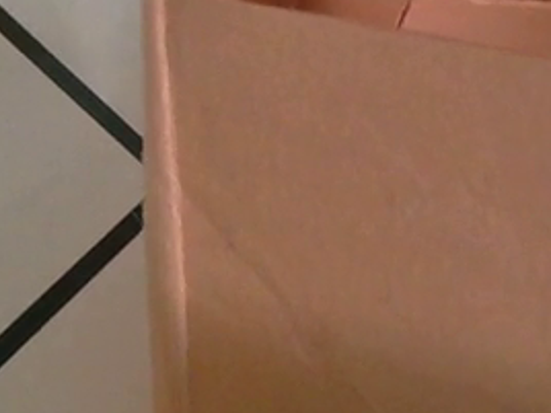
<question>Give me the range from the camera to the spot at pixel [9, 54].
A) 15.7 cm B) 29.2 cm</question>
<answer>A</answer>
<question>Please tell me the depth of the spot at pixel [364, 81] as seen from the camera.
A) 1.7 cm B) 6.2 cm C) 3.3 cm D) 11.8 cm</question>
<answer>B</answer>
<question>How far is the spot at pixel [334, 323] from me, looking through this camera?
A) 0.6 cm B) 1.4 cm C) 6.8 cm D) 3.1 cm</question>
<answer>C</answer>
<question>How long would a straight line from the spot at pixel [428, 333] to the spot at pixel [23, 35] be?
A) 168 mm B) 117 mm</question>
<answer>B</answer>
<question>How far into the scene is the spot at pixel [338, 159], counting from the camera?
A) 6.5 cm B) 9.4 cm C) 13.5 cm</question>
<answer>A</answer>
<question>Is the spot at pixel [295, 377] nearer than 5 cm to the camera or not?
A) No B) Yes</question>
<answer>A</answer>
